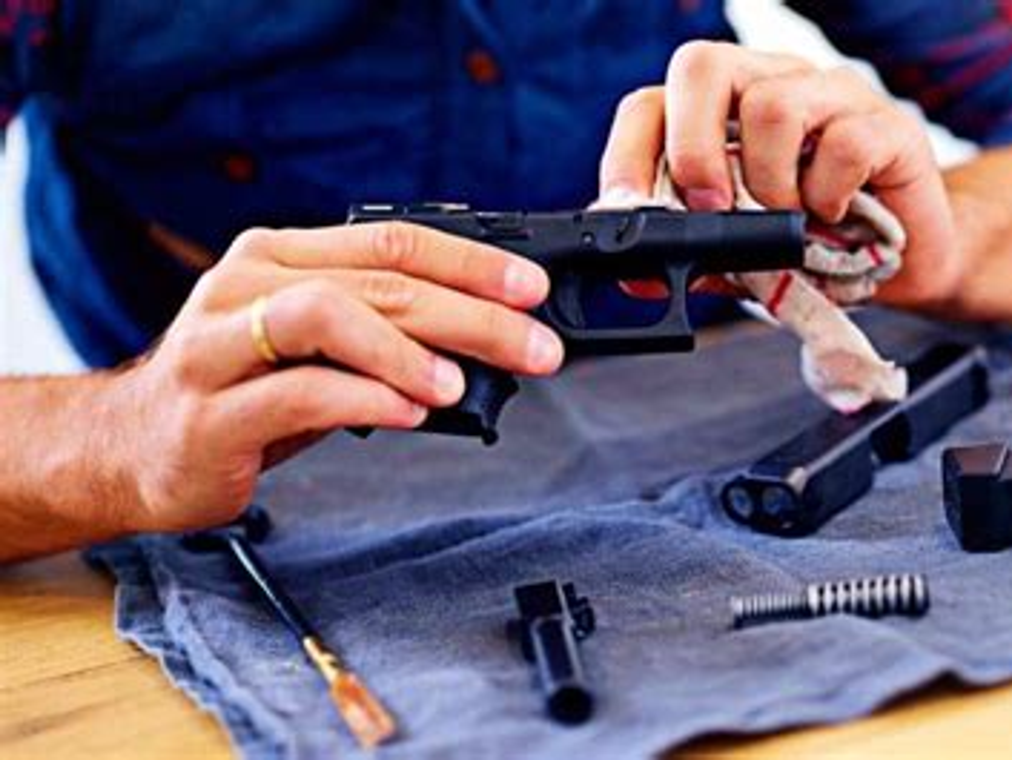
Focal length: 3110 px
What's the recoil spring at (x=838, y=600)'s width? Give it in mm.
=> 10 mm
How far is the recoil spring at (x=838, y=600) from where the picture was taken? Give it in mm.
=> 1112 mm
